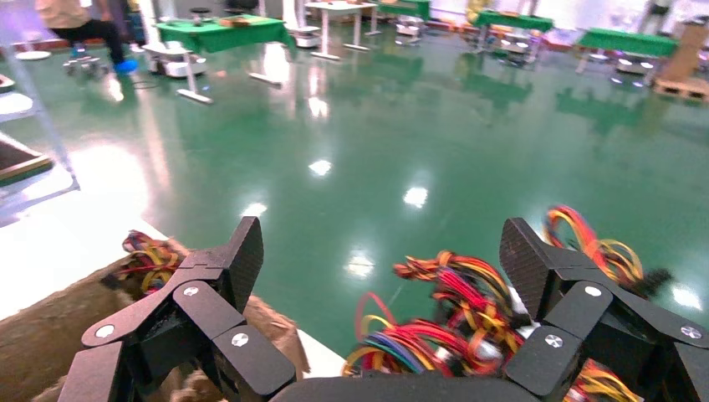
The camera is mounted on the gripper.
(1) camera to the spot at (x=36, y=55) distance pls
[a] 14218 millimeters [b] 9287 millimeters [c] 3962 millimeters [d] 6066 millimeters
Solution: c
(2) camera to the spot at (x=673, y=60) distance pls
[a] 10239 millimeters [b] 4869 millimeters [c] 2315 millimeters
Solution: b
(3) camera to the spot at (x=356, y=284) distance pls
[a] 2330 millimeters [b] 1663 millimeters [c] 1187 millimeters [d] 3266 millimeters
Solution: b
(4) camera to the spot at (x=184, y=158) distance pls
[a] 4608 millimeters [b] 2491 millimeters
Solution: b
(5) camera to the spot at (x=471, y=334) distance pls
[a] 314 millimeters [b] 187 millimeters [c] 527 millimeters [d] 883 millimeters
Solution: a
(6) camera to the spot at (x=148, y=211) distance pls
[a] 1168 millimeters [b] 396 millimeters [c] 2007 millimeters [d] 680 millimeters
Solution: c
